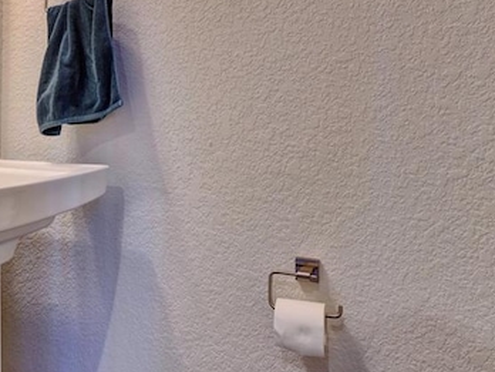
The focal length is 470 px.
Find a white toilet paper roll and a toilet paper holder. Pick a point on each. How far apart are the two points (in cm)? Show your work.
White toilet paper roll: pixel (300, 327), depth: about 85.8 cm
Toilet paper holder: pixel (305, 275), depth: about 91.3 cm
Difference in the image plane: about 7.8 cm
Depth difference = 91.3 - 85.8 = 5.5 cm
Distance = sqrt(difference in the image plane^2 + depth difference^2) = sqrt(7.8^2 + 5.5^2) = 9.5 cm
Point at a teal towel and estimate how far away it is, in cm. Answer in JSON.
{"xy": [78, 64], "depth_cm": 107.4}
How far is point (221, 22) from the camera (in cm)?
100.2
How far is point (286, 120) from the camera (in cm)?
94.2
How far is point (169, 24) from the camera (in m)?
1.053
